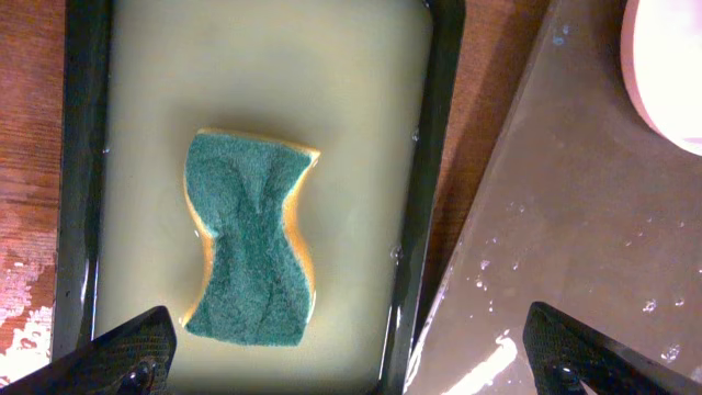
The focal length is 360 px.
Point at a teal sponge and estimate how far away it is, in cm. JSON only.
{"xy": [251, 236], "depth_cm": 19.4}
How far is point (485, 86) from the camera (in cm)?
24.2
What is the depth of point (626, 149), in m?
0.267
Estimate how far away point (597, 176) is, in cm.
26.5
